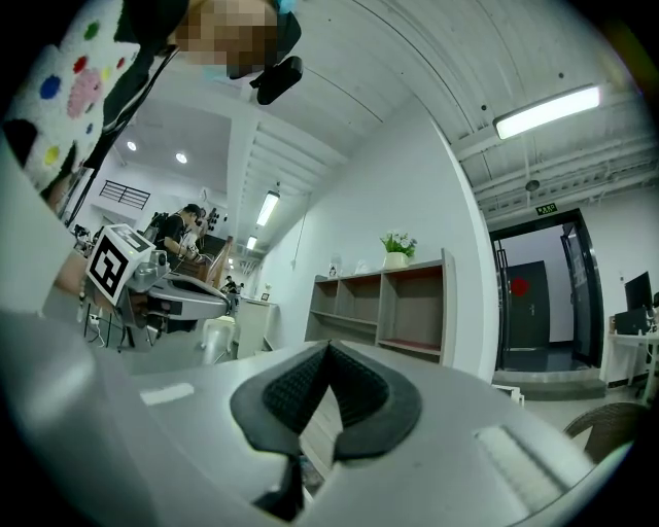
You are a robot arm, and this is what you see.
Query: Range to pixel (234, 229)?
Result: Approximately 3674 mm.
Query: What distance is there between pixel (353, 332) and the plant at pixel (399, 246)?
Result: Roughly 543 mm.
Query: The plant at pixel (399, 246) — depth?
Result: That's 613 mm.
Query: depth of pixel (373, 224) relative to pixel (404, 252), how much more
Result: Pixel (373, 224) is farther by 357 mm.
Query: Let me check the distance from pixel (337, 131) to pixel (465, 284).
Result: The distance is about 1875 mm.
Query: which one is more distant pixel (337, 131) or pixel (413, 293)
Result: I'd go with pixel (337, 131).
